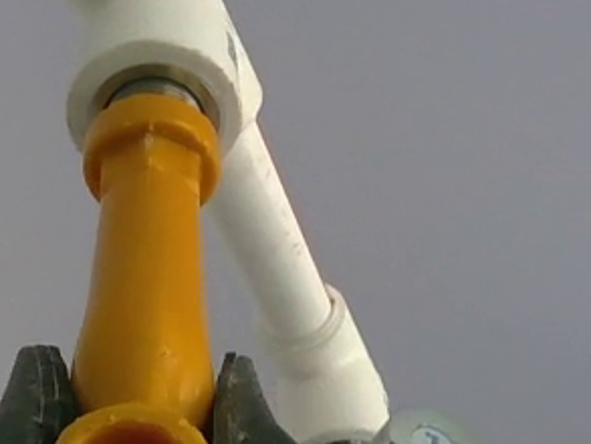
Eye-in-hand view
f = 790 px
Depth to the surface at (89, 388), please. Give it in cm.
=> ~11.2 cm
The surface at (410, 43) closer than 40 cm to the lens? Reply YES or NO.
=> NO
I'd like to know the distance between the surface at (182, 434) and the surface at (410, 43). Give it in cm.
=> ~46.6 cm
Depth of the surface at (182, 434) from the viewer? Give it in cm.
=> ~9.5 cm
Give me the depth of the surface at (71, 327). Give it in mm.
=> ~609 mm
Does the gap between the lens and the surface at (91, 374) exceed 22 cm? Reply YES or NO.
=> NO
